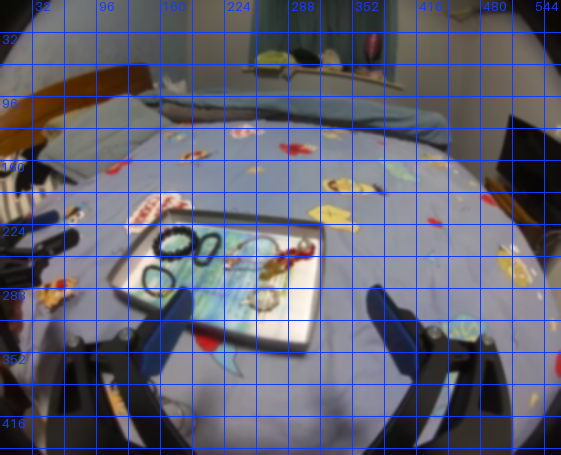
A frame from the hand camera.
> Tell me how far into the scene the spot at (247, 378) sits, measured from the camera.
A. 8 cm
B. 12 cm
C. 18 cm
C. 18 cm
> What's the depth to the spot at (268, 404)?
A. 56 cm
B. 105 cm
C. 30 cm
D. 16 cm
D. 16 cm
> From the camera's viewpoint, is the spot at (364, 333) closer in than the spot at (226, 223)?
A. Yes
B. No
A. Yes
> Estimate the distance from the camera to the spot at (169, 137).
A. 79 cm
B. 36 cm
A. 79 cm
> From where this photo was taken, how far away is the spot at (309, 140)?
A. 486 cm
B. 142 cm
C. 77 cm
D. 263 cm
C. 77 cm
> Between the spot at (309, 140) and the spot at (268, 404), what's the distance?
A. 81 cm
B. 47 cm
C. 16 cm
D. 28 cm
A. 81 cm
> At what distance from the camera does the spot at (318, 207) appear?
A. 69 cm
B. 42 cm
B. 42 cm
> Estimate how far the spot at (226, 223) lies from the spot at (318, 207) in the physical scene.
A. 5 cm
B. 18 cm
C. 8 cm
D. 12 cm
B. 18 cm
